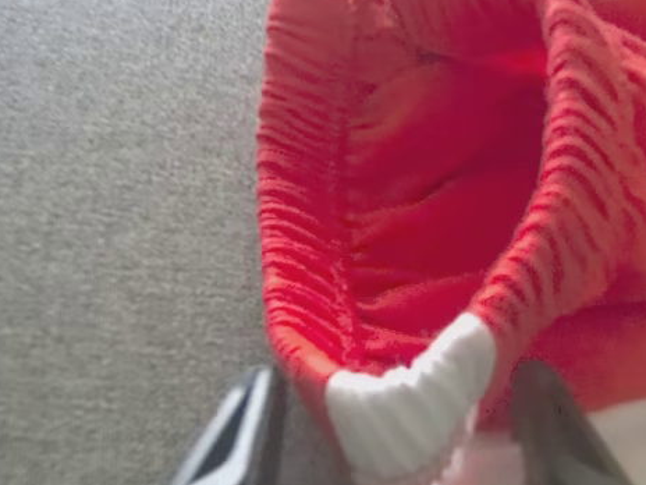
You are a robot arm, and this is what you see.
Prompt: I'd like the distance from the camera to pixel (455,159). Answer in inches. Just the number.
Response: 4.8

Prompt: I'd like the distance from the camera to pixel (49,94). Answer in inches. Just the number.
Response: 5.1

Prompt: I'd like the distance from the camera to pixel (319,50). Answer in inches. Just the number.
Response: 4.9

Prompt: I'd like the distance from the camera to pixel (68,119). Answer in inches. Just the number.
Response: 5.0

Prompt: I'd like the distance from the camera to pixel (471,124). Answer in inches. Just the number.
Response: 4.8

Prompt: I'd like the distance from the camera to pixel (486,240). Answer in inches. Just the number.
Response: 4.7

